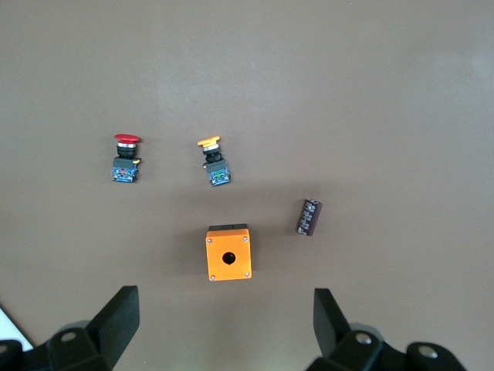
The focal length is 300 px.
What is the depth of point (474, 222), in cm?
57.9
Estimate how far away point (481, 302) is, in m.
0.614
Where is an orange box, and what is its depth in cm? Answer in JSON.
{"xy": [227, 241], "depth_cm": 49.5}
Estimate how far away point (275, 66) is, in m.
0.505
